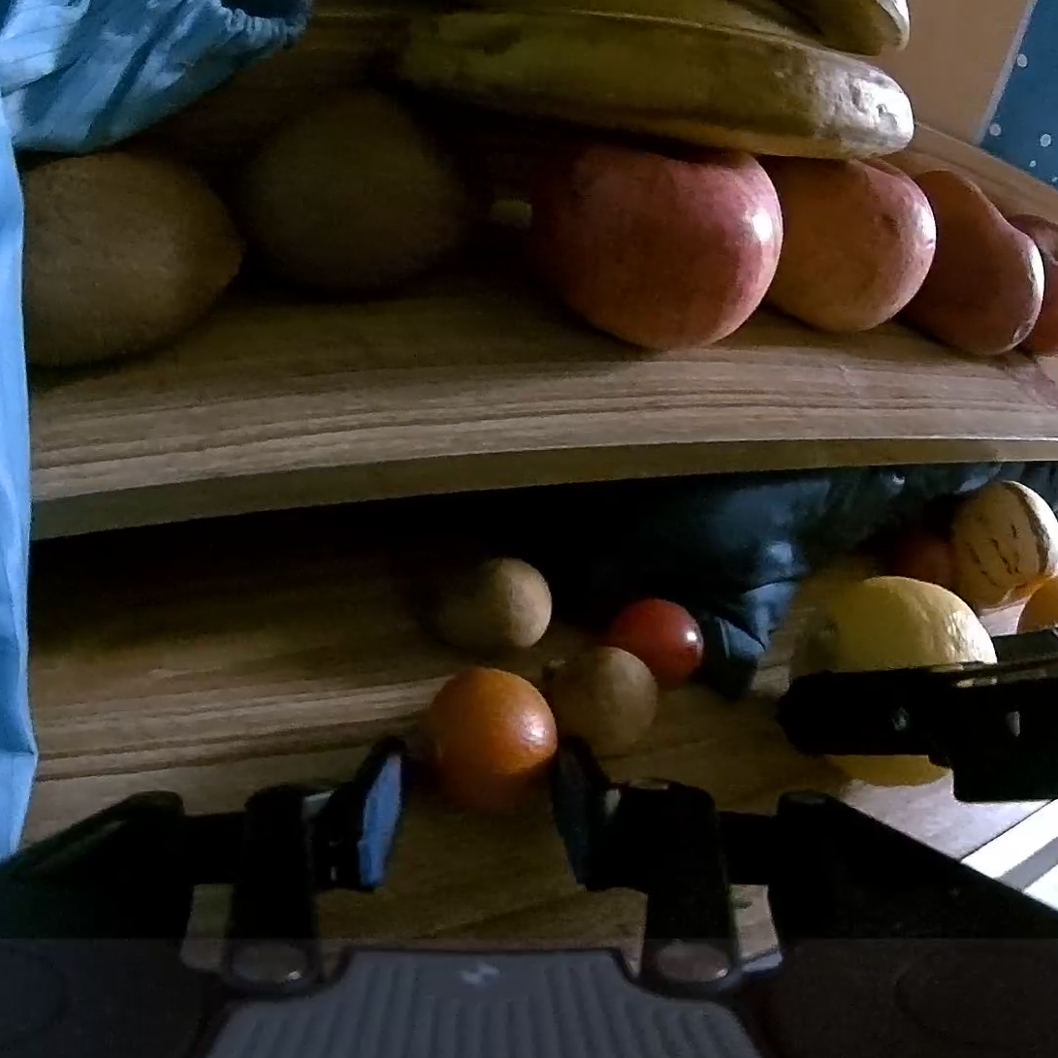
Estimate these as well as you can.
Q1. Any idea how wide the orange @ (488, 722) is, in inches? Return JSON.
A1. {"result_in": 1}

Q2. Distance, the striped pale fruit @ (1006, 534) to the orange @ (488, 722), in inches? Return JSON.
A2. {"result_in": 8}

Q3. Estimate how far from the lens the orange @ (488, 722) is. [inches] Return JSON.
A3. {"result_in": 6}

